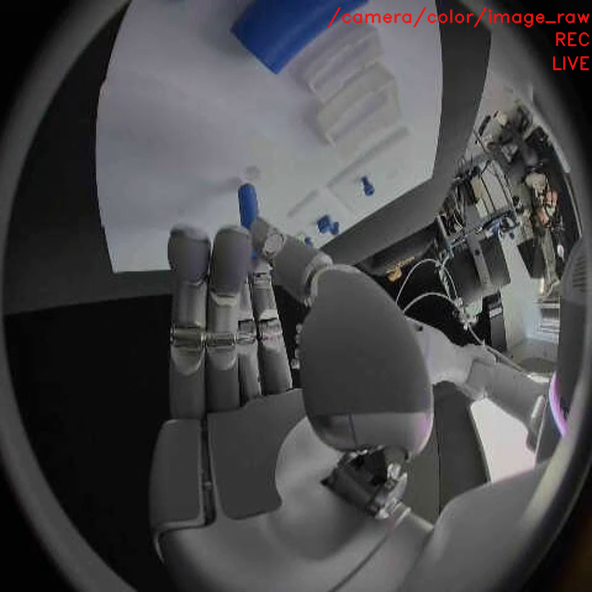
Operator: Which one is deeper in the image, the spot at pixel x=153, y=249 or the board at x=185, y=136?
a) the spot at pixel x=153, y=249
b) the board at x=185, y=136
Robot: a)
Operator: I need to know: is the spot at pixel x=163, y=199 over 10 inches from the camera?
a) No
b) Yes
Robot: a)
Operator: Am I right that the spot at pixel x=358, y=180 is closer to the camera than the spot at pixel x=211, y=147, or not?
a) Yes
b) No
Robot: b)
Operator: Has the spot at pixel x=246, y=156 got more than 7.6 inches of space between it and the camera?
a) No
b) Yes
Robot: a)
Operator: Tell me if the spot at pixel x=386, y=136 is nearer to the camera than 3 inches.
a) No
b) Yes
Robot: a)
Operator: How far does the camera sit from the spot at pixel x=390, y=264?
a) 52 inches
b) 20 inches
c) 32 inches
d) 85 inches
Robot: a)
